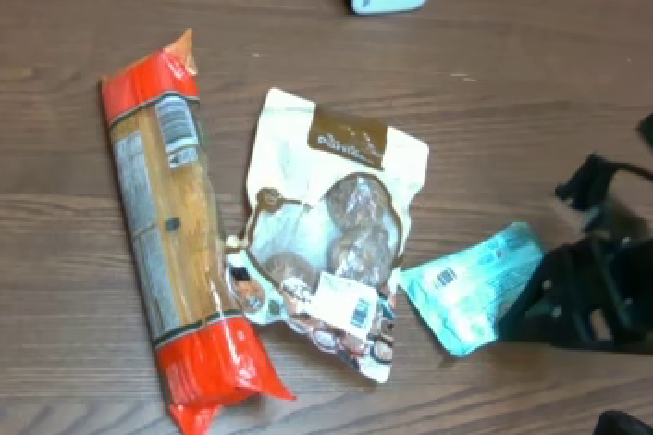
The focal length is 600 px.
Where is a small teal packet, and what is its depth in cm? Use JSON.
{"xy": [463, 287], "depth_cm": 47.0}
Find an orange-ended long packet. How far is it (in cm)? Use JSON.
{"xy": [211, 356], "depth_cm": 38.9}
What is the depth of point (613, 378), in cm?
49.7
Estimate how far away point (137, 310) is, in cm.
44.4
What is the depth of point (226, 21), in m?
0.572
